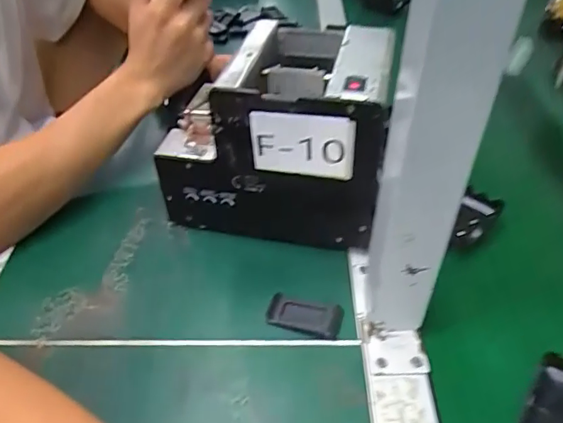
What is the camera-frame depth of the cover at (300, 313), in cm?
37.2
